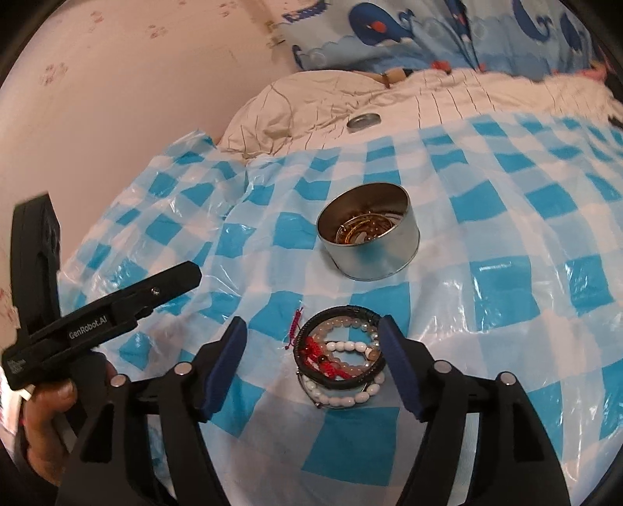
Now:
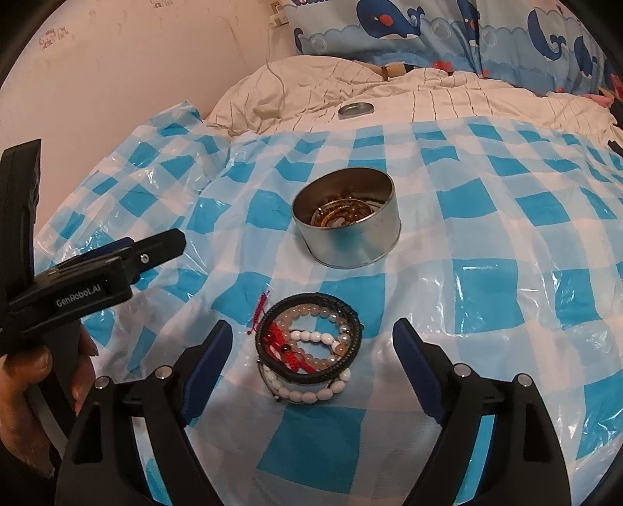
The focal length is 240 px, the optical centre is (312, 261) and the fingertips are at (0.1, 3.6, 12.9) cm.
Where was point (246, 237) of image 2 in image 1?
[275, 258]
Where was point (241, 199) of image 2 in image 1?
[265, 222]
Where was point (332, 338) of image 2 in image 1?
[365, 346]
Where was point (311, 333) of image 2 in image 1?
[345, 342]
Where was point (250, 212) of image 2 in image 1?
[276, 234]
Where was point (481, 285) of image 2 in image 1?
[497, 283]
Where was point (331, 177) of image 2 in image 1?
[349, 194]
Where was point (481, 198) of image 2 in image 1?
[492, 198]
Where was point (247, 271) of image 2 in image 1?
[279, 290]
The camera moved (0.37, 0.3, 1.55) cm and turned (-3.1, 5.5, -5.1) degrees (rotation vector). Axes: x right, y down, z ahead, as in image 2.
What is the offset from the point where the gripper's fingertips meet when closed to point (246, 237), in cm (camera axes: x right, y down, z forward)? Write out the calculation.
Match in image 1: (275, 258)
Lens distortion: small
Corrected for the turn = (275, 258) rotated by (3.1, -5.5, 5.1) degrees = (252, 240)
Shift in x = 252 - 246 = 6 px, too small to triangulate
Depth ≈ 25.4 cm
Right of the camera ≈ -7.2 cm
Down from the camera ≈ -2.6 cm
From the fingertips = (right, down, depth) - fingertips = (-7.2, -2.6, 25.4) - (0.1, 3.6, 12.9) = (-7.3, -6.2, 12.5) cm
If I closed now, would that point be between the fingertips? no
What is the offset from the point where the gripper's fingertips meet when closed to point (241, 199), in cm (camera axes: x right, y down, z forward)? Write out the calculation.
Match in image 1: (265, 222)
Lens distortion: small
Corrected for the turn = (265, 222) rotated by (3.1, -5.5, 5.1) degrees = (244, 202)
Shift in x = 244 - 241 = 3 px, too small to triangulate
Depth ≈ 29.1 cm
Right of the camera ≈ -9.2 cm
Down from the camera ≈ -7.9 cm
From the fingertips = (right, down, depth) - fingertips = (-9.2, -7.9, 29.1) - (0.1, 3.6, 12.9) = (-9.3, -11.5, 16.2) cm
If I closed now, would that point be between the fingertips? no
